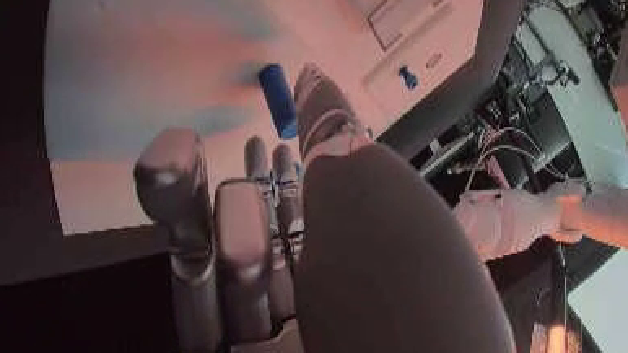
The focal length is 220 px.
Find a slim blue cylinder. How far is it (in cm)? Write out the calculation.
Location: (274, 83)
Endpoints: (268, 65), (292, 138)
Span in pixels = sqrt((292 - 268)**2 + (138 - 65)**2) = 77 px
Actual span ~ 4.2 cm
Distance from the camera = focal length * actual span / span in pixels = 220 * 4.2 / 77 = 12.0 cm
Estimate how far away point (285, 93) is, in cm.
12.2
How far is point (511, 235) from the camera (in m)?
0.35
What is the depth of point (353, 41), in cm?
15.9
